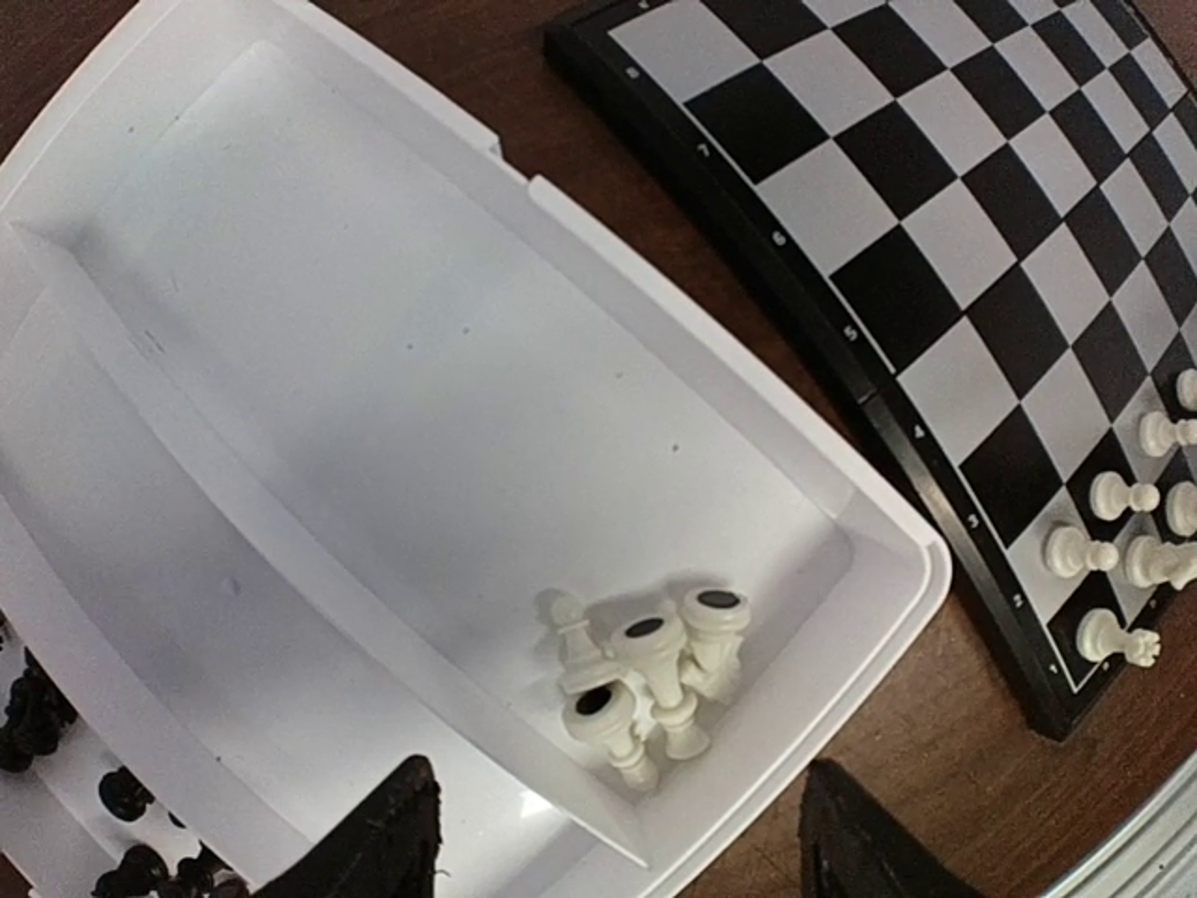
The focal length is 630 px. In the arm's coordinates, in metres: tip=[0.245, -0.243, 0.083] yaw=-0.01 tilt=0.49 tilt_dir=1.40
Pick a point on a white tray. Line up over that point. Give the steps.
White tray: pixel (346, 393)
Spot straight below the gripper: (602, 693)
Offset right in the image ≈ -0.070 m
Offset up in the image ≈ 0.076 m
Image right, in the arm's axes = (cos(yaw), sin(yaw)) = (cos(-0.01), sin(-0.01)) = (1.000, -0.010)
Image up, in the arm's axes = (-sin(yaw), cos(yaw)) = (0.010, 1.000)
Move = offset right · image right + offset up · image up = -0.070 · (1.000, -0.010) + 0.076 · (0.010, 1.000) = (-0.069, 0.077) m
Target = tip + move = (0.245, -0.243) + (-0.069, 0.077) = (0.176, -0.166) m
Distance to move = √((-0.069)² + 0.077²) = 0.103 m
Lined up to begin with (within 0.02 m)? 0.103 ≥ 0.02, so no
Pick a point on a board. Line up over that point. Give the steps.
Board: pixel (945, 186)
Spot straight below the gripper: (602, 693)
Offset right in the image ≈ 0.103 m
Offset up in the image ≈ 0.143 m
Image right, in the arm's axes = (cos(yaw), sin(yaw)) = (cos(-0.01), sin(-0.01)) = (1.000, -0.010)
Image up, in the arm's axes = (-sin(yaw), cos(yaw)) = (0.010, 1.000)
Move = offset right · image right + offset up · image up = 0.103 · (1.000, -0.010) + 0.143 · (0.010, 1.000) = (0.104, 0.142) m
Target = tip + move = (0.245, -0.243) + (0.104, 0.142) = (0.349, -0.101) m
Distance to move = √(0.104² + 0.142²) = 0.176 m
Lined up to begin with (within 0.02 m)? 0.176 ≥ 0.02, so no
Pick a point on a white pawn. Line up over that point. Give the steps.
White pawn: pixel (1070, 552)
Spot straight below the gripper: (602, 693)
Offset right in the image ≈ 0.140 m
Offset up in the image ≈ 0.031 m
Image right, in the arm's axes = (cos(yaw), sin(yaw)) = (cos(-0.01), sin(-0.01)) = (1.000, -0.010)
Image up, in the arm's axes = (-sin(yaw), cos(yaw)) = (0.010, 1.000)
Move = offset right · image right + offset up · image up = 0.140 · (1.000, -0.010) + 0.031 · (0.010, 1.000) = (0.140, 0.030) m
Target = tip + move = (0.245, -0.243) + (0.140, 0.030) = (0.385, -0.213) m
Distance to move = √(0.140² + 0.030²) = 0.143 m
Lined up to begin with (within 0.02 m)? 0.143 ≥ 0.02, so no
